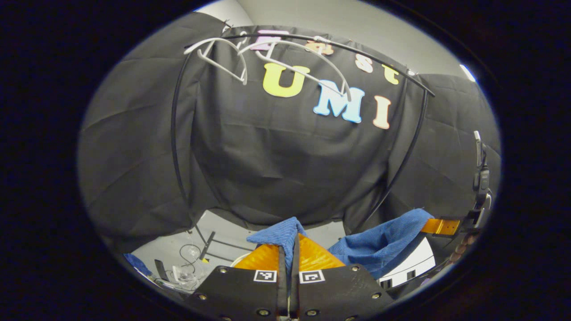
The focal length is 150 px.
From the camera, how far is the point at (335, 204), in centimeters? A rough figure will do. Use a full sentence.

The point at (335, 204) lies at roughly 112 centimeters from the camera.

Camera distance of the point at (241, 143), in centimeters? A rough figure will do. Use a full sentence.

From the lens, the point at (241, 143) is about 92 centimeters away.

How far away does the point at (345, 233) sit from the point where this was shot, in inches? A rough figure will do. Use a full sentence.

The camera is separated from the point at (345, 233) by 47 inches.

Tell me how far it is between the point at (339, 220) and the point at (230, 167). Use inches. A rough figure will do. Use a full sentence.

A straight line from the point at (339, 220) to the point at (230, 167) would be 47 inches long.

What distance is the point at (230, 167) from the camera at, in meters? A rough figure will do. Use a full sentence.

In camera coordinates, the point at (230, 167) has a depth of 1.00 meters.

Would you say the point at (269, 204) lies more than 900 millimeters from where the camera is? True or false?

True

